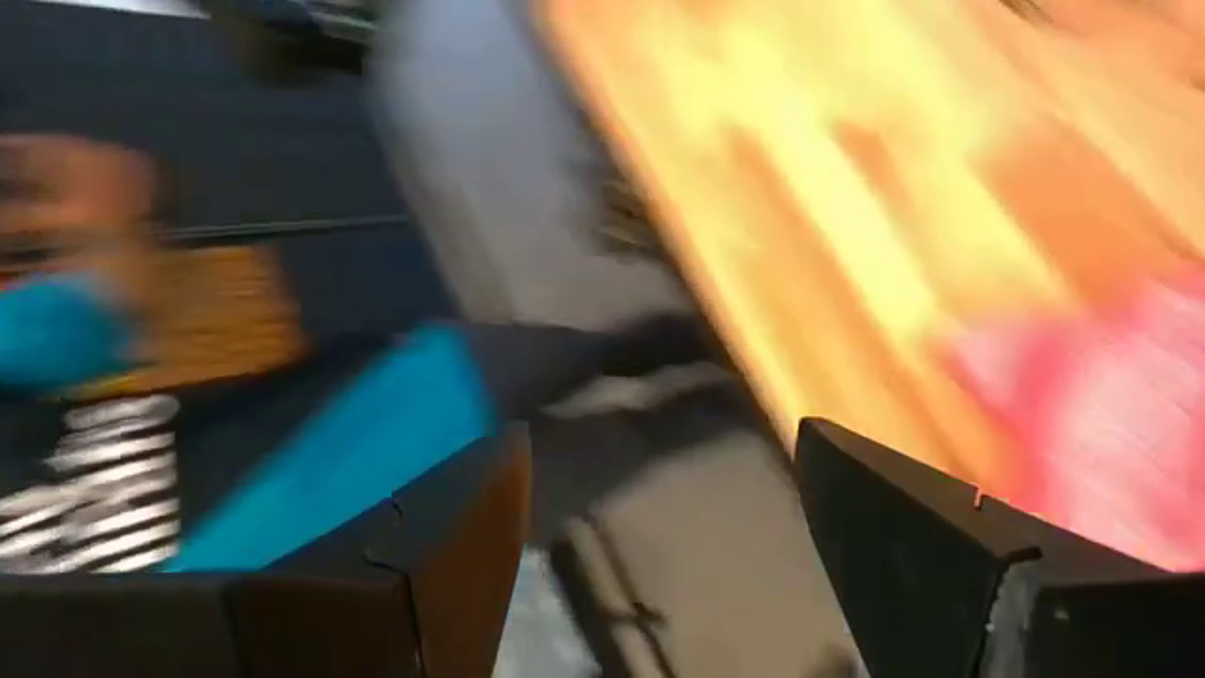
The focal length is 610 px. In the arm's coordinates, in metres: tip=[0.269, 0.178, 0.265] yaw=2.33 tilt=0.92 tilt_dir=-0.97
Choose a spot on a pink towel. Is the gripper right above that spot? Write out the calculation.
Pink towel: at (1091, 407)
Going straight down, the gripper lands at: (1119, 295)
Error right in the picture ~ -0.002 m
Error up in the picture ~ -0.055 m
Picture right, in the arm's axes = (cos(yaw), sin(yaw)) = (cos(2.33), sin(2.33)) = (-0.688, 0.725)
Picture up, in the arm's axes = (-sin(yaw), cos(yaw)) = (-0.725, -0.688)
Move = error right * picture right + error up * picture up = -0.002 * (-0.688, 0.725) + (-0.055) * (-0.725, -0.688) = (0.041, 0.036) m
Goal = tip + move = (0.269, 0.178) + (0.041, 0.036) = (0.310, 0.214) m
Length of the move = sqrt(0.041**2 + 0.036**2) = 0.055 m
Lined up (within 0.02 m)? 0.055 >= 0.02, so no
